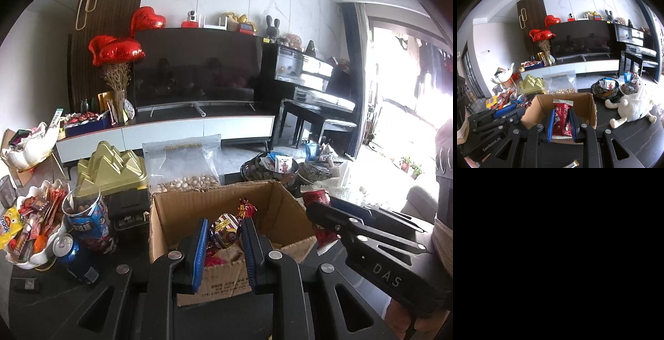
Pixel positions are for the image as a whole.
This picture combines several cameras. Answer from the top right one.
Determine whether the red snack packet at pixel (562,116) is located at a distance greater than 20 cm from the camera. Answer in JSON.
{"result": false}
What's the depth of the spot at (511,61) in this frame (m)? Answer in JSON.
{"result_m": 2.394}
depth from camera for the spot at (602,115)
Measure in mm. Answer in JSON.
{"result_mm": 351}
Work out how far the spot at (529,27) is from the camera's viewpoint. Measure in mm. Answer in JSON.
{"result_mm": 1249}
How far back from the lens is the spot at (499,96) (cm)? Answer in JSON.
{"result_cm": 50.8}
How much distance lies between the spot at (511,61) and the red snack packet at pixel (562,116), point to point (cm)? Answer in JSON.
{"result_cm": 313.5}
